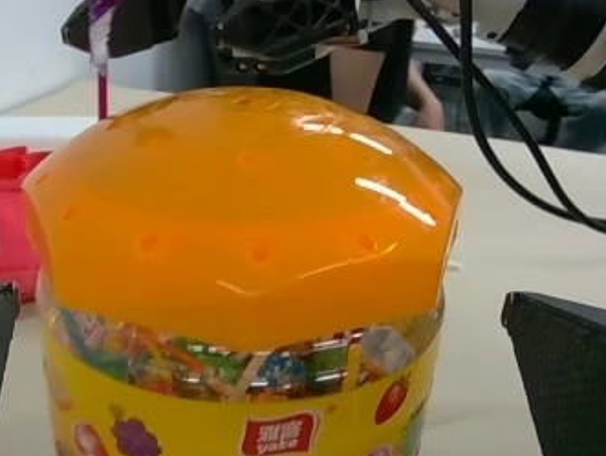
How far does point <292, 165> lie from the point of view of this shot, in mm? 188 mm
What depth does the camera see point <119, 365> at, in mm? 179 mm
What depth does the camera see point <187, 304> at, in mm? 169 mm
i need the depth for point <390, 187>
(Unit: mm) 193 mm
